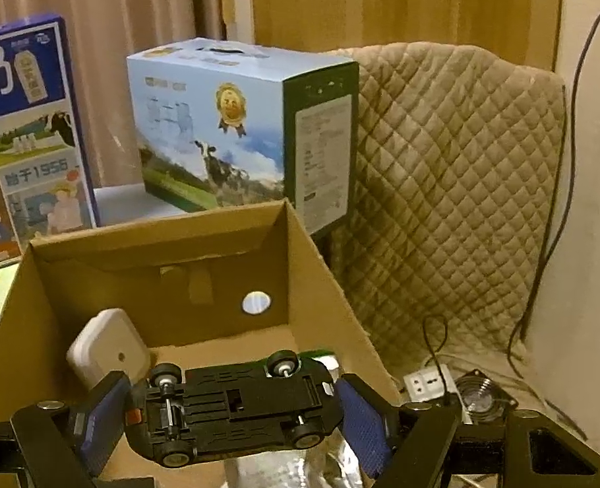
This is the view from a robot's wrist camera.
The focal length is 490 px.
> The point at x=442, y=148 or the point at x=424, y=473: which one is nearer the camera?
the point at x=424, y=473
> Check if the point at x=167, y=6 is closer to camera than the point at x=432, y=367. True or false?
false
> Has the point at x=227, y=158 got more than 30 cm of space between it and the camera? True or false?
true
> For the point at x=352, y=160 and the point at x=103, y=325, how much farther from the camera is the first? Measure in centimeters.
20.9 cm
> What is the Euclidean distance between the point at x=442, y=148 and the point at x=424, y=473? Measure in centimeters.
66.8 cm
